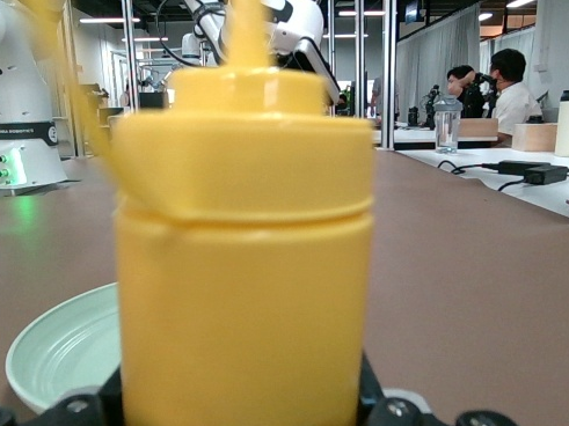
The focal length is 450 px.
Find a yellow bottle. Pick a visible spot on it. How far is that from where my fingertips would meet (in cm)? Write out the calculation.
Where the fingertips would meet: pixel (252, 361), depth ≈ 16.4 cm
Yellow bottle: pixel (245, 220), depth ≈ 8.6 cm
Forward = object depth - fingertip depth = 8.6 - 16.4 = -7.8 cm
Right of the fingertips ≈ 0.4 cm
Down from the fingertips ≈ -5.6 cm
Straight-line distance = √(forward² + right² + down²) = √((-7.8)² + 0.4² + (-5.6)²) = 9.6 cm
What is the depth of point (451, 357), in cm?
29.9
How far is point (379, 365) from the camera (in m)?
0.292
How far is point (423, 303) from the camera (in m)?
0.380
